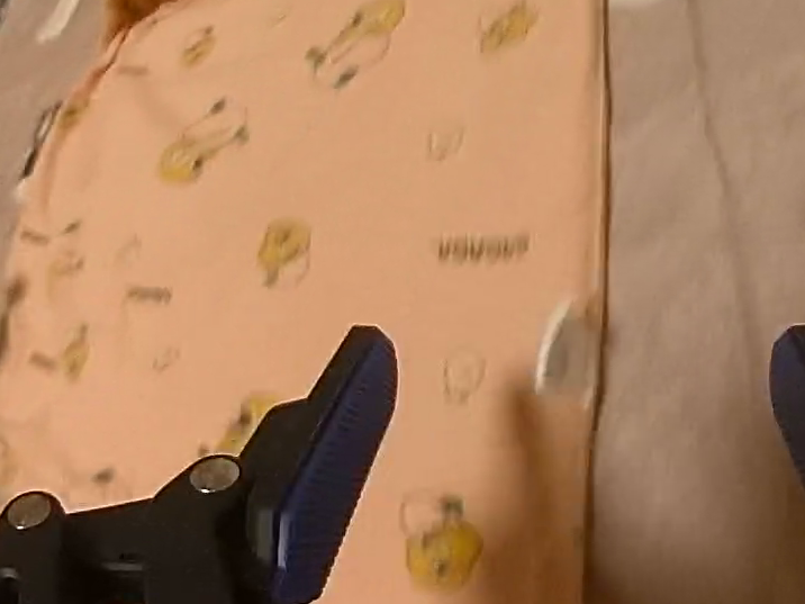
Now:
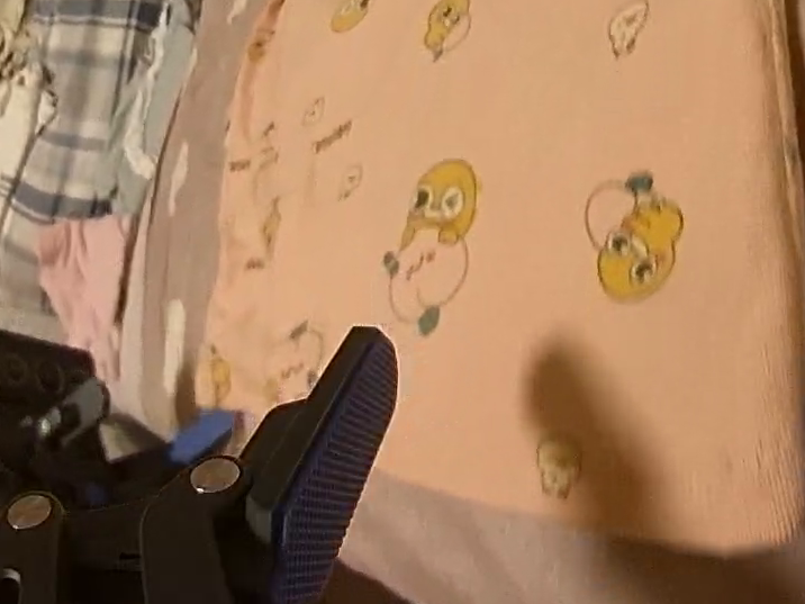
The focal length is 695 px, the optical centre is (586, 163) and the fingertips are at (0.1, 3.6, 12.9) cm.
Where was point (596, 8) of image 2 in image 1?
[436, 338]
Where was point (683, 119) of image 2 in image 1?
[495, 474]
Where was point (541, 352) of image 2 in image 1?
[352, 596]
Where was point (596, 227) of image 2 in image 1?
[409, 520]
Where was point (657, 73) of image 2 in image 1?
[480, 431]
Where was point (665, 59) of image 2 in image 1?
[489, 423]
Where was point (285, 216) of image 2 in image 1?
[91, 349]
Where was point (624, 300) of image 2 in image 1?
[425, 585]
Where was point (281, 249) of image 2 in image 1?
[86, 381]
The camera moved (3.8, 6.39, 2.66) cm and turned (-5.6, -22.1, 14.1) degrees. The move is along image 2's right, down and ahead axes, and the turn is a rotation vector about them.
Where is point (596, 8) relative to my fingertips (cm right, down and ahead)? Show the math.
Same point in image 1: (436, 338)
Lens distortion: small
Corrected for the turn = (436, 338) rotated by (5.6, 22.1, -14.1) degrees = (744, 265)
Shift in y = 265 − 8 = 257 px
Pixels from centre = 265 − 163 = 102 px
Depth = (focal length × move down − pixels from centre × move ahead) ÷ shift = (695 × 6.39 − 102 × 2.66) ÷ 257 = (4441.05 − 271.32) ÷ 257 = 4169.73 ÷ 257 = 16.2 cm
Right of the camera = (x − centre x) × depth ÷ focal length = (596 − 586) × 16.2 ÷ 695 = 0.2 cm
Down from the camera = (y − centre y) × depth ÷ focal length = (8 − 163) × 16.2 ÷ 695 = -3.6 cm
From the fingertips = (right, down, depth) − fingertips = (0.2, -3.6, 16.2) − (0.1, 3.6, 12.9) = (0.1, -7.2, 3.3) cm
Between the fingers? no
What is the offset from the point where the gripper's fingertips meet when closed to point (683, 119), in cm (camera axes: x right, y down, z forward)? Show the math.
Same point in image 1: (495, 474)
Lens distortion: too large to triangulate
Estimated depth ≈ 13.3 cm
Right of the camera = (x − centre x) × depth ÷ focal length = (683 − 586) × 13.3 ÷ 695 = 1.9 cm
Down from the camera = (y − centre y) × depth ÷ focal length = (119 − 163) × 13.3 ÷ 695 = -0.8 cm
From the fingertips = (right, down, depth) − fingertips = (1.9, -0.8, 13.3) − (0.1, 3.6, 12.9) = (1.8, -4.4, 0.4) cm
Between the fingers? no
